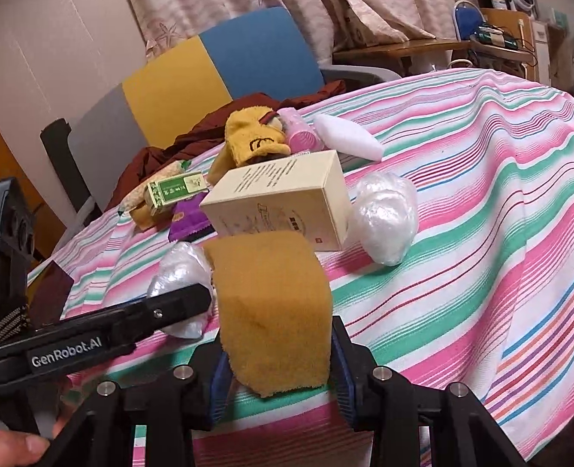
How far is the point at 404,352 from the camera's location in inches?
4.26

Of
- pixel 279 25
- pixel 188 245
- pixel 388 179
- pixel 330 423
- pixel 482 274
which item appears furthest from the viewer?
pixel 279 25

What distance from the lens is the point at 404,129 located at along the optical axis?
0.280 meters

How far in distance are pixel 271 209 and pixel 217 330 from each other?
3.39 inches

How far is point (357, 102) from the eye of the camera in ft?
1.338

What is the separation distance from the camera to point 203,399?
0.066 metres

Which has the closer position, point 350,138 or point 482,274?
point 482,274

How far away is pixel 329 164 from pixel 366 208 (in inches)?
1.78

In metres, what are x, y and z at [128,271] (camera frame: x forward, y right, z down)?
(0.260, -0.180, 0.040)

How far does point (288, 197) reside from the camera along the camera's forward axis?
16.1 cm

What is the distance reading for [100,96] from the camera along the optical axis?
944mm

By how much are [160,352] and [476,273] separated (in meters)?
0.209

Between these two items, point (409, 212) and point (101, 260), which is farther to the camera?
point (101, 260)

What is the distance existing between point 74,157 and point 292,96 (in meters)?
1.007

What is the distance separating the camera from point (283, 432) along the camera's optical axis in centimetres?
9.8

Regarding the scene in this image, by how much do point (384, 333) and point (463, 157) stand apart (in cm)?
19.2

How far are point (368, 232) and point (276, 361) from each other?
7.9cm

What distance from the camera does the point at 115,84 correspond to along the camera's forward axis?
94.5 cm

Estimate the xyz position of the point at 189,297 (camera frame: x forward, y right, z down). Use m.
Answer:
(0.146, -0.058, 0.038)

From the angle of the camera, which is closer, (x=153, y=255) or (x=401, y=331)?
(x=401, y=331)

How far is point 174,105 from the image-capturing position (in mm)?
879

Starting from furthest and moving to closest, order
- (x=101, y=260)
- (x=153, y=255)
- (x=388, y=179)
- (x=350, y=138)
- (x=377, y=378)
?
(x=101, y=260)
(x=153, y=255)
(x=350, y=138)
(x=388, y=179)
(x=377, y=378)

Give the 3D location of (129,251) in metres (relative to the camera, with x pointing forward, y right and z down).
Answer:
(0.295, -0.201, 0.021)
